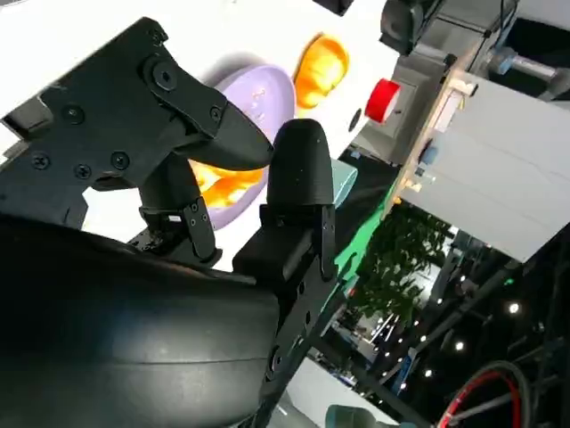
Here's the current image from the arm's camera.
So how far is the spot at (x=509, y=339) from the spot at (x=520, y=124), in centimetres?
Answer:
349 cm
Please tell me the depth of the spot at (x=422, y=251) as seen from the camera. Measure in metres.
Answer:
4.19 m
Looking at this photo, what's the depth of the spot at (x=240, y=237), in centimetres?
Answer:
56 cm
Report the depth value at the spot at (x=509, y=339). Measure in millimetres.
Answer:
4470 mm
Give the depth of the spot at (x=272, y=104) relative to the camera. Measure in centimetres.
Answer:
41 cm
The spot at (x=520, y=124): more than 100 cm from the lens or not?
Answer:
Yes
